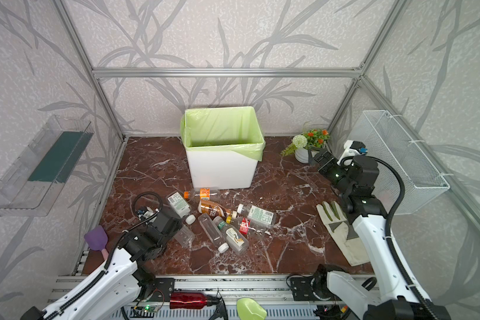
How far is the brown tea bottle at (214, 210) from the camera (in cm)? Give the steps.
Physical span ~ 13.5 cm
Edges: (198, 204), (229, 215)
Apparent span = sqrt((229 - 198)**2 + (215 - 204)**2) = 33 px
Focal length ~ 220 px
Distance from the camera = focal length * physical span / apparent span = 220 * 13.5 / 33 = 90.0 cm
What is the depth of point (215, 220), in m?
0.88
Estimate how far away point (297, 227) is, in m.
0.90
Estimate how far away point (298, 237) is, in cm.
87.5
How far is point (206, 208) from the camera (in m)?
0.89
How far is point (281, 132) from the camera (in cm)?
129.1
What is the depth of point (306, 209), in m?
0.96
